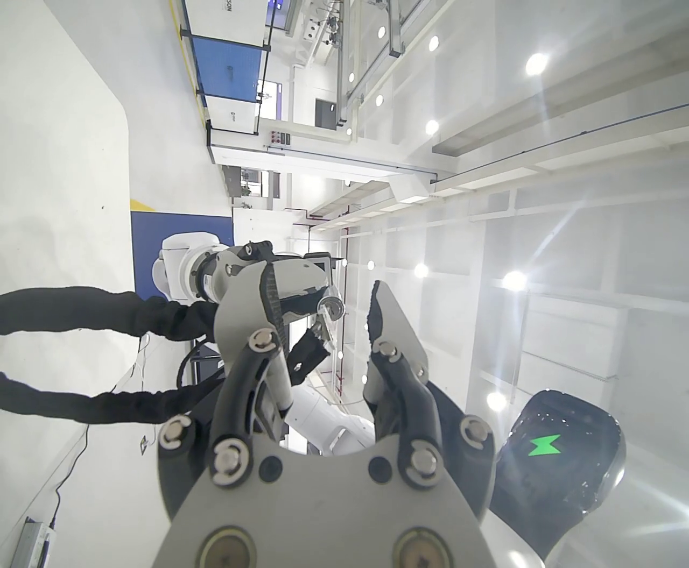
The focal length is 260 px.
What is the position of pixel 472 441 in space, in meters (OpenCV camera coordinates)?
(0.039, 0.042, 0.067)

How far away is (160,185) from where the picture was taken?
2.592 meters

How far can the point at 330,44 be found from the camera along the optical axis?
5337 mm

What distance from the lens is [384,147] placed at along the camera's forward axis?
5025 mm

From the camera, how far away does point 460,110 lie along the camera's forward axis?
12.291 feet

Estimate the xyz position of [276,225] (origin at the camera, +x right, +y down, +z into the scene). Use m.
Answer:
(-1.498, -1.801, 7.338)

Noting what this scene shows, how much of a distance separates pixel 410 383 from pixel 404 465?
0.026m

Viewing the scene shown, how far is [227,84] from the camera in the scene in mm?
4047

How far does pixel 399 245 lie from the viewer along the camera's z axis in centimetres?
584.7

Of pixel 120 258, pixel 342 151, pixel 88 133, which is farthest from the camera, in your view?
pixel 342 151

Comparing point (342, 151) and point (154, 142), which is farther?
point (342, 151)

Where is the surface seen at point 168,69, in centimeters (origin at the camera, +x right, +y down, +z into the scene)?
(-180.3, -245.2, 268.5)

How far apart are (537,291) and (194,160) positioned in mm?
5376

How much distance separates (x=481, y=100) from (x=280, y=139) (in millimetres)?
3532

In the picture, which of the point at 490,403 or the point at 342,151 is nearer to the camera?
the point at 490,403

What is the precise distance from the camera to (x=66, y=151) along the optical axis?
1.154 feet

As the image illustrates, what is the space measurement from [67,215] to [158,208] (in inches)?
104.72

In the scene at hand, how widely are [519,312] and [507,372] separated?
868 millimetres

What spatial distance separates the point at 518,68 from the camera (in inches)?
112.66

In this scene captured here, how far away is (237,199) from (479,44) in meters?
5.940

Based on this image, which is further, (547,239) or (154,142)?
(547,239)

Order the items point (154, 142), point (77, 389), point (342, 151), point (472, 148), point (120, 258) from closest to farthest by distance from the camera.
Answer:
point (77, 389), point (120, 258), point (154, 142), point (472, 148), point (342, 151)

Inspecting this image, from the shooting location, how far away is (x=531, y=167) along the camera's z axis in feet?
9.312
